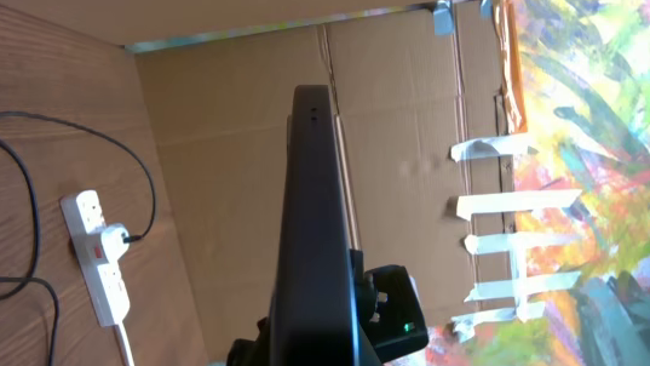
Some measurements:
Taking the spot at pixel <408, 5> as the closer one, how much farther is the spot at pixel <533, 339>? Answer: 22.0 cm
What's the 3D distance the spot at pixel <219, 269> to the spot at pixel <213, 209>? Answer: 15.8 cm
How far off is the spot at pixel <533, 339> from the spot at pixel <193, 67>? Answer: 115.2 cm
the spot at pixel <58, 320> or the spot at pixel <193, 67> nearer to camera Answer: the spot at pixel <58, 320>
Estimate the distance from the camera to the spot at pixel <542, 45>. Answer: 93.9 cm
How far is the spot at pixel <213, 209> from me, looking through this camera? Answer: 96.8 cm
